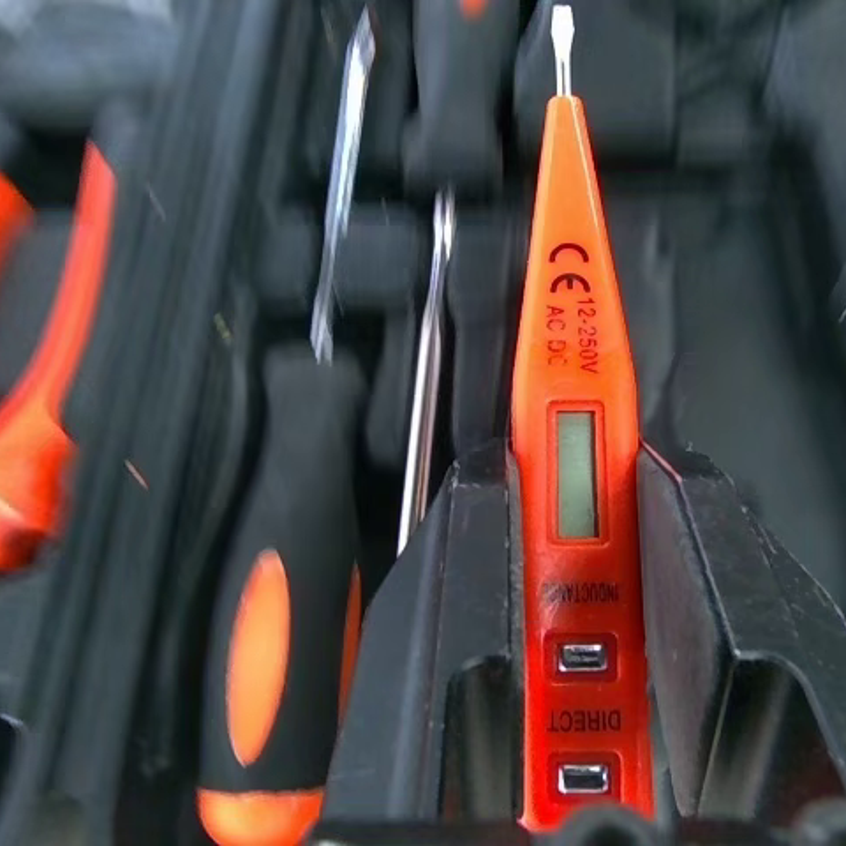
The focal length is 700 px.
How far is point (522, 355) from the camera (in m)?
0.096
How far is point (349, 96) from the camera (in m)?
0.162
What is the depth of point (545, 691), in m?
0.087
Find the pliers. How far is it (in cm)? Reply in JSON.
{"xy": [22, 441], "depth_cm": 12.7}
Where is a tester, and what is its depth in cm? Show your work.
Position in the image: (570, 462)
Edge pixels: (513, 419), (636, 416)
Span in the image = √((636 - 513)² + (419 - 416)²) = 123 px
Physical span ≈ 1.7 cm
Distance from the camera = focal length · physical span / span in the image = 700 · 1.7 / 123 = 9.7 cm
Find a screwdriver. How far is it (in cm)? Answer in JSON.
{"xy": [270, 653], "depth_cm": 11.2}
